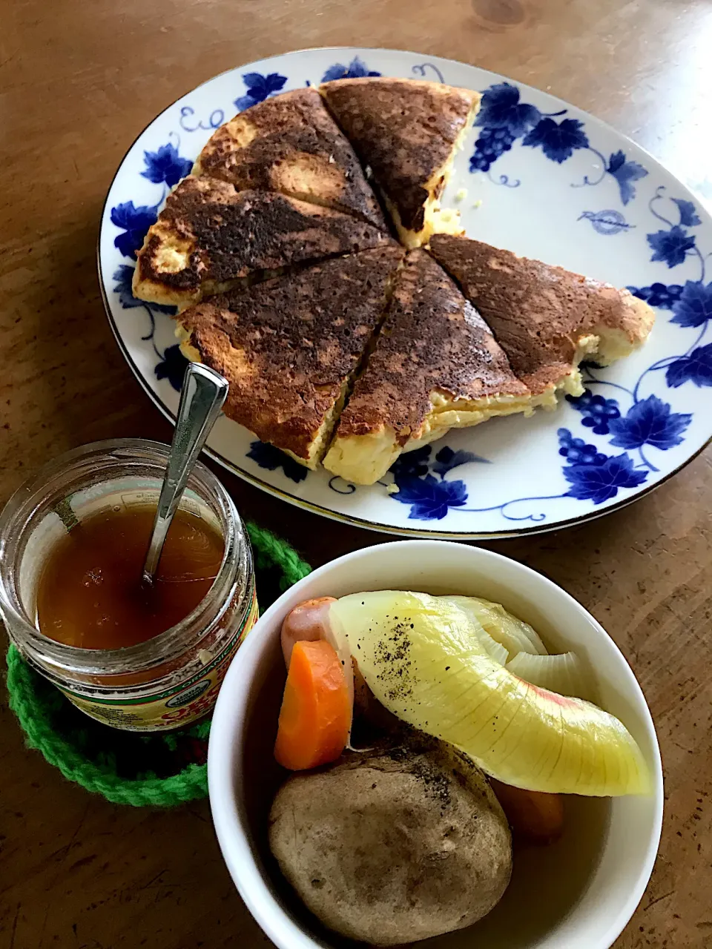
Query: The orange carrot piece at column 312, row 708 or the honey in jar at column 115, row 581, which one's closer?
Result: orange carrot piece
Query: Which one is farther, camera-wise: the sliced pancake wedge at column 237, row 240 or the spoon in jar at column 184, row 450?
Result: sliced pancake wedge
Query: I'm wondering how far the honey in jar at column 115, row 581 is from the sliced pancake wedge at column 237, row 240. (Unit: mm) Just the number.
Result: 209
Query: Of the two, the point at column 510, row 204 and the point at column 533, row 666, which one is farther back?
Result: point at column 510, row 204
